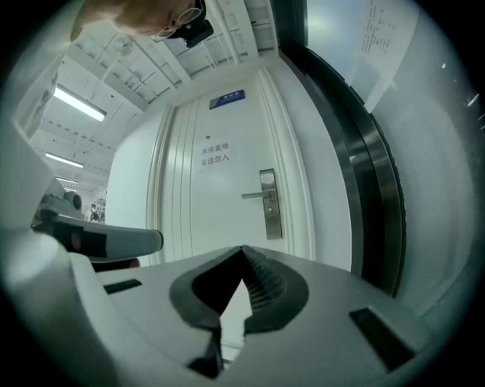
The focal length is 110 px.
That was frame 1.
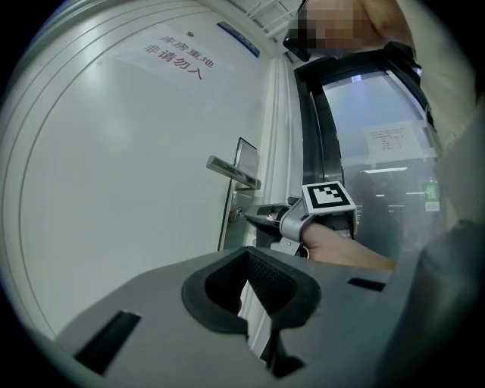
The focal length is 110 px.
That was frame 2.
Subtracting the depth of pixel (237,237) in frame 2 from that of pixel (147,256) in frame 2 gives -13cm.
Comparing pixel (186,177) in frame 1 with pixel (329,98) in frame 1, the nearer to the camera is pixel (329,98) in frame 1.
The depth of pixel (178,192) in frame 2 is 19cm.
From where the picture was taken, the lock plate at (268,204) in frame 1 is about 51cm away.
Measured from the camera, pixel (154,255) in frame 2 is 15cm away.
